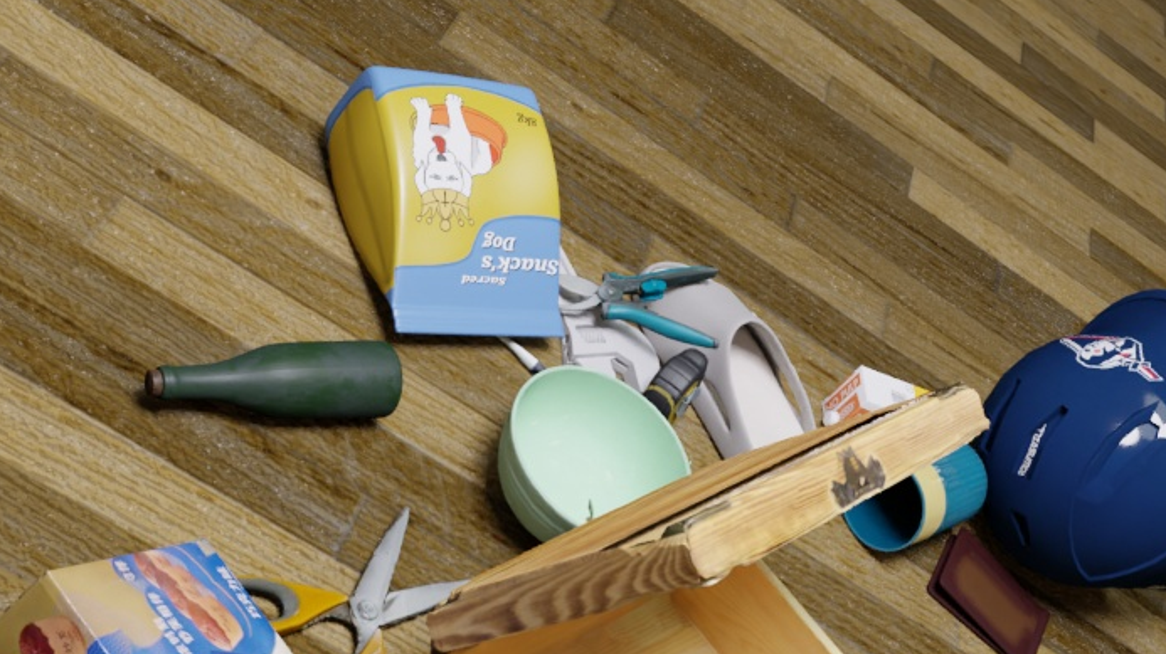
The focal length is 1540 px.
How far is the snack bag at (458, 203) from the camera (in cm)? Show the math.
Edge pixels: (443, 73), (443, 335)
Actual span ≈ 20.4 cm
Apparent span = 335 - 73 = 262 px
Distance from the camera = focal length × actual span / apparent span = 1540 × 20.4 / 262 = 119.9 cm
